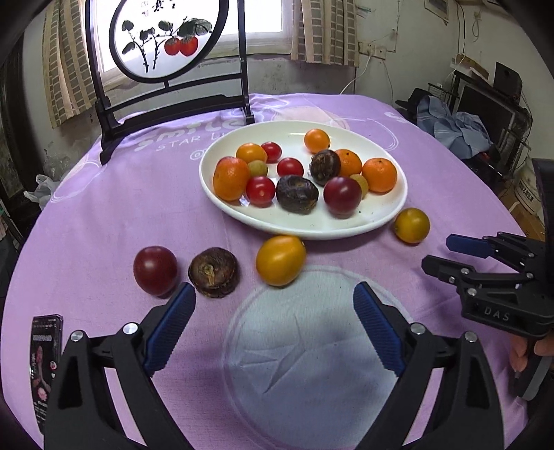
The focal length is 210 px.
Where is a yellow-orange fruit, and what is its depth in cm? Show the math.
Location: (280, 260)
Opposite edges: (267, 284), (293, 236)
Span in the image = sqrt((293 - 267)**2 + (284 - 236)**2) = 55 px
Real span ~ 4.1 cm
Distance from the camera = focal length * real span / span in the image = 210 * 4.1 / 55 = 15.7 cm
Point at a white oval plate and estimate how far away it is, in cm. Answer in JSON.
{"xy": [387, 215], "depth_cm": 17.3}
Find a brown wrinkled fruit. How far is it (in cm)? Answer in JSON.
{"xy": [213, 272], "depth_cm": 16.0}
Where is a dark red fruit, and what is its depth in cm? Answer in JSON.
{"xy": [154, 271], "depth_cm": 14.7}
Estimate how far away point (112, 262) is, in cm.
18.0
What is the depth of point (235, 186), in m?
0.199
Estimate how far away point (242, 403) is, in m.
0.107
